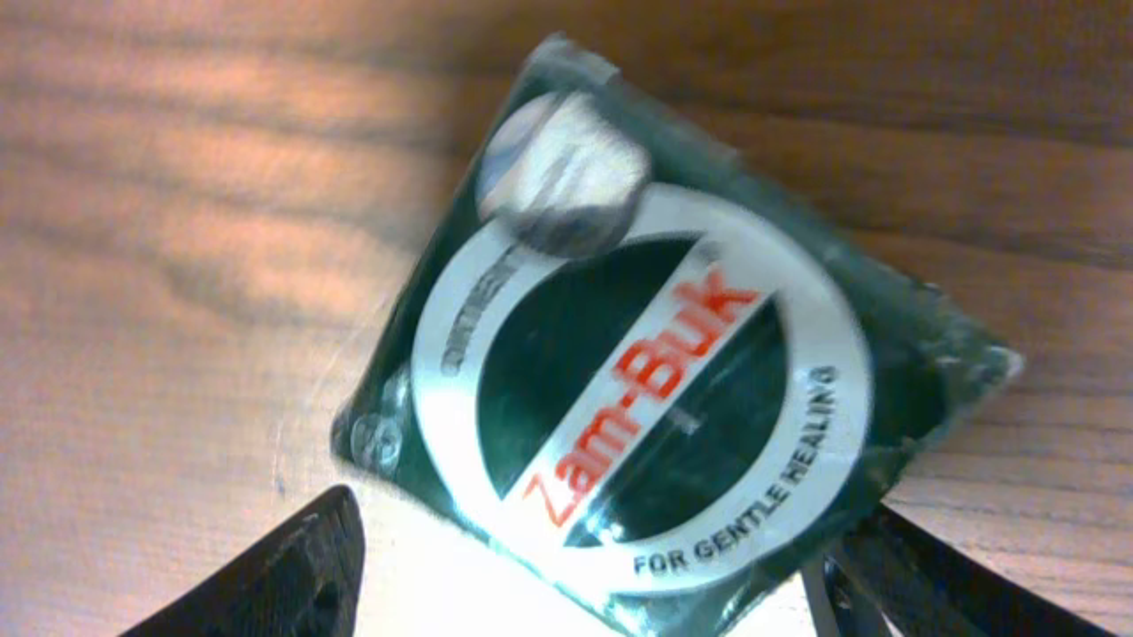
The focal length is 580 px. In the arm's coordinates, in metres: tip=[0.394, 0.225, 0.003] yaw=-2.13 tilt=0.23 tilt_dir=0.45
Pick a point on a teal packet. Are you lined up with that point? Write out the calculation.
Teal packet: at (662, 386)
Going straight down, the gripper lands at: (573, 485)
Offset right in the picture ≈ 0.015 m
Offset up in the picture ≈ 0.036 m
Picture right, in the arm's axes = (cos(yaw), sin(yaw)) = (cos(-2.13), sin(-2.13)) = (-0.531, -0.848)
Picture up, in the arm's axes = (-sin(yaw), cos(yaw)) = (0.848, -0.531)
Move = offset right · picture right + offset up · picture up = 0.015 · (-0.531, -0.848) + 0.036 · (0.848, -0.531) = (0.023, -0.032) m
New position = tip + move = (0.394, 0.225) + (0.023, -0.032) = (0.417, 0.193) m
Distance to move = √(0.023² + (-0.032)²) = 0.039 m
Lined up (within 0.02 m)? 0.039 ≥ 0.02, so no
